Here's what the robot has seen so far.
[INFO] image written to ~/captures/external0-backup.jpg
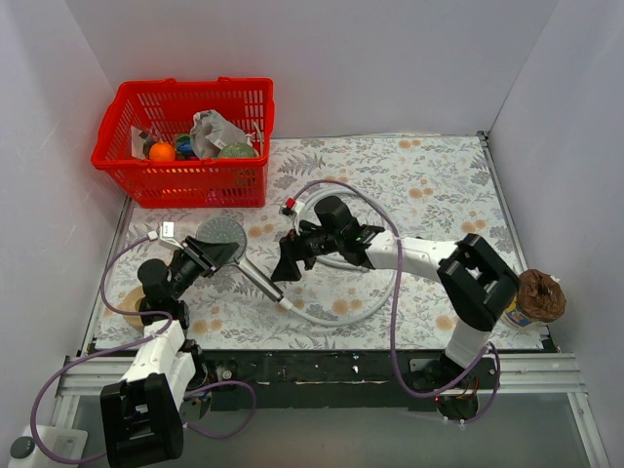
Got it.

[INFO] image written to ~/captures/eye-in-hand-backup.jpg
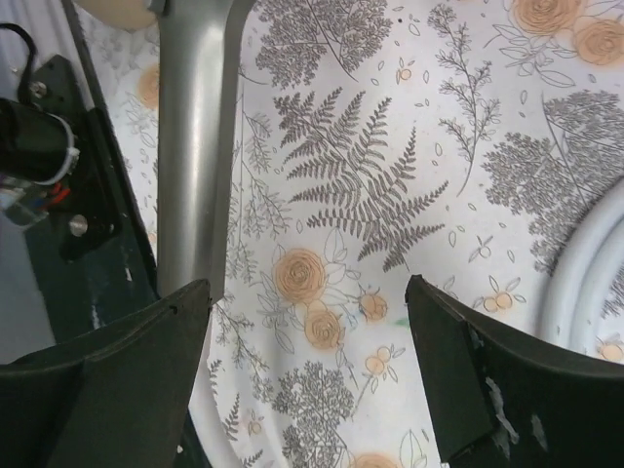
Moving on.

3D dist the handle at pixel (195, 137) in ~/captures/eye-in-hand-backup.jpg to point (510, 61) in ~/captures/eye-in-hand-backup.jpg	20.8 cm
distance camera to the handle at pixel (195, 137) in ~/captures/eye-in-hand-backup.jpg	15.2 cm
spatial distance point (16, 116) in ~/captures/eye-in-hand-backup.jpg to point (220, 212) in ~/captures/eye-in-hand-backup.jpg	24.7 cm
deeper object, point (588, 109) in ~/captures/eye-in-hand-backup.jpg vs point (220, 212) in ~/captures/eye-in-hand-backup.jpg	point (588, 109) in ~/captures/eye-in-hand-backup.jpg
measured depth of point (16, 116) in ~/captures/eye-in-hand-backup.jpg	29.7 cm
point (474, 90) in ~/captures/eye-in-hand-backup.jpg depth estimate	24.8 cm
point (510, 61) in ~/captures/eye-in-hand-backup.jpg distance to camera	24.2 cm
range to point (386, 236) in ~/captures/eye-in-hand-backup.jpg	25.9 cm
